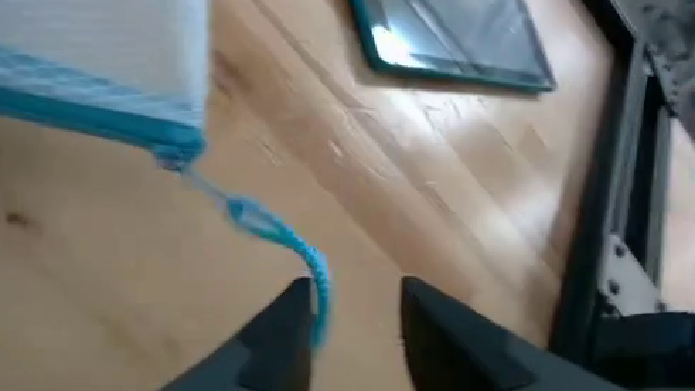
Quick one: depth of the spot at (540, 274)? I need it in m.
Close to 0.274 m.
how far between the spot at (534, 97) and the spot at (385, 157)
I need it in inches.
About 6.7 in, straight-line.
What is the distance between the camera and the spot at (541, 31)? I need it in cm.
Depth: 38.5 cm.
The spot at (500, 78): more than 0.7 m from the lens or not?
No.
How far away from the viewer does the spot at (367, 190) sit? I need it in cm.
Roughly 21.2 cm.
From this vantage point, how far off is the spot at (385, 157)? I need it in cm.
22.7 cm.
